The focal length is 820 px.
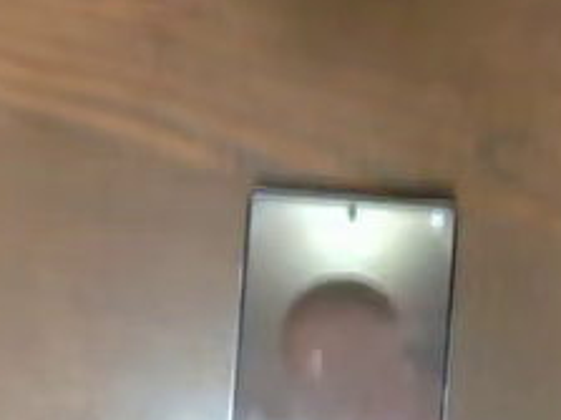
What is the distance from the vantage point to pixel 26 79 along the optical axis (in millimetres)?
311

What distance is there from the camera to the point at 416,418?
30.5 centimetres

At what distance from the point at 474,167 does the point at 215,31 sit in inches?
4.31

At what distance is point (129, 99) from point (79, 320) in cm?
8.4

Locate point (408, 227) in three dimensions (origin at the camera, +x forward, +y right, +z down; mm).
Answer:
(302, 48, 6)

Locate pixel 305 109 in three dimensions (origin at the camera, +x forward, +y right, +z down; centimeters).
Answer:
(30.5, 1.0, -3.8)

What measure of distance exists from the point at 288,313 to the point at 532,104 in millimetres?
120

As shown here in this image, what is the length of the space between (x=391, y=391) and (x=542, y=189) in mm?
94

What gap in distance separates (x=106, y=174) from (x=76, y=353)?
67 mm

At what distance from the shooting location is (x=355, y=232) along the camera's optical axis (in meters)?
0.303

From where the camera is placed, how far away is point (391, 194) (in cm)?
30.4

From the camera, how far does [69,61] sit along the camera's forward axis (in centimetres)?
31.0

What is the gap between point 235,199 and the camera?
30.8 centimetres

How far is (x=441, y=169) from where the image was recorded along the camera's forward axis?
0.302m

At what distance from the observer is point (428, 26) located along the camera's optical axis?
30.1 centimetres

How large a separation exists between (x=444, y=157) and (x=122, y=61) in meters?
0.125

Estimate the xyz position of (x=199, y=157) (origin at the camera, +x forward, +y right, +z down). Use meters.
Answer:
(0.308, -0.029, -0.020)

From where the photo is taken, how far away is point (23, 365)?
0.315 m
